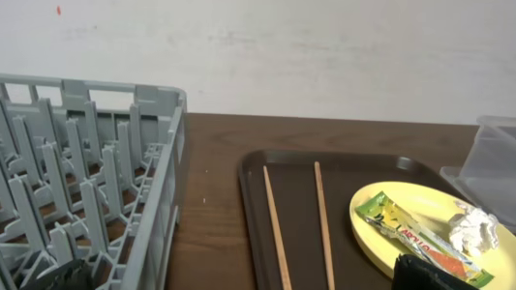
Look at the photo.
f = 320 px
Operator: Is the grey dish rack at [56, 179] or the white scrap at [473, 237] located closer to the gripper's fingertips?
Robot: The grey dish rack
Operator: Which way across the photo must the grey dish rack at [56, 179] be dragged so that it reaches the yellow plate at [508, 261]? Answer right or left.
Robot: Right
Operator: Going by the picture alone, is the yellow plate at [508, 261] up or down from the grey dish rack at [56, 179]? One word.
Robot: Down
